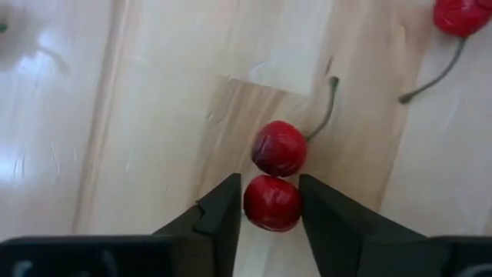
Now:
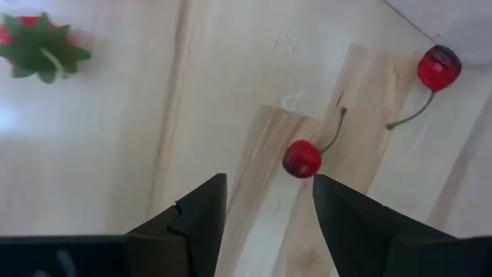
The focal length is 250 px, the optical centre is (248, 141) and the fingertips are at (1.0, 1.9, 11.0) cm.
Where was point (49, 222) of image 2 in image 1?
out of view
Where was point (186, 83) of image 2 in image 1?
[124, 55]
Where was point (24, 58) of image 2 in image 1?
out of view
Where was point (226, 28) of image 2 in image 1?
out of view
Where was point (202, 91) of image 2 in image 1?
[145, 65]
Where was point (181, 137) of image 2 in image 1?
[118, 127]
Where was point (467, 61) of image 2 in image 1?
out of view
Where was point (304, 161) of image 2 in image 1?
[281, 148]
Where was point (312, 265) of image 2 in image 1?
out of view
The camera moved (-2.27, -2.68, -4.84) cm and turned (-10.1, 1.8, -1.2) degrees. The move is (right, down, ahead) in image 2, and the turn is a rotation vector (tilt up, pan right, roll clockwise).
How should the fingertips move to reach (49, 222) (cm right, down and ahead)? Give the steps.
In image 1: out of view, so can't triangulate
Depth ≈ 19.0 cm
Right of the camera ≈ -15.3 cm
Down from the camera ≈ 6.3 cm
From the fingertips = (right, down, depth) − fingertips = (-15.3, 6.3, 19.0) − (1.0, 1.9, 11.0) = (-16.3, 4.4, 8.0) cm
Between the fingers? no
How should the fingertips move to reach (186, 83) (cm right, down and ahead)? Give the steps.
In image 1: (124, 55)
Lens distortion: small
Without the rotation = (124, 55) rotated by (10.1, -1.8, 1.2) degrees = (106, -3)
Parallax in y = -3 − 83 = -86 px
Pixels from centre = -3 − 141 = -144 px
Depth = (focal length × move down − pixels from centre × move ahead) / parallax = (250 × (-2.68) − (-144) × (-4.84)) / (-86) = (-670 − 696.96) / (-86) = -1366.96 / (-86) = 15.9 cm
Right of the camera = (x − centre x) × depth / focal length = (186 − 248) × 15.9 / 250 = -3.9 cm
Down from the camera = (y − centre y) × depth / focal length = (83 − 141) × 15.9 / 250 = -3.7 cm
From the fingertips = (right, down, depth) − fingertips = (-3.9, -3.7, 15.9) − (1.0, 1.9, 11.0) = (-4.9, -5.6, 4.9) cm
Between the fingers? no
